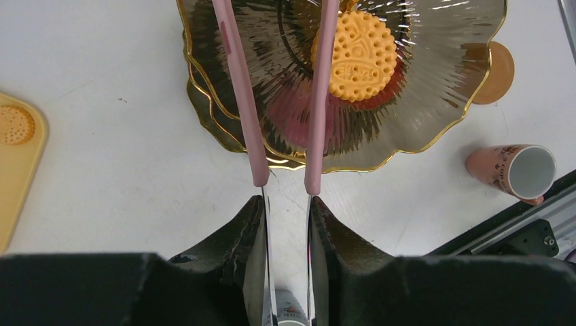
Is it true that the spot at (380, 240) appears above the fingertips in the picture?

nope

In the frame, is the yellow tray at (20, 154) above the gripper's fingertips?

yep

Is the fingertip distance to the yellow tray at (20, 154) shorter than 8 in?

nope

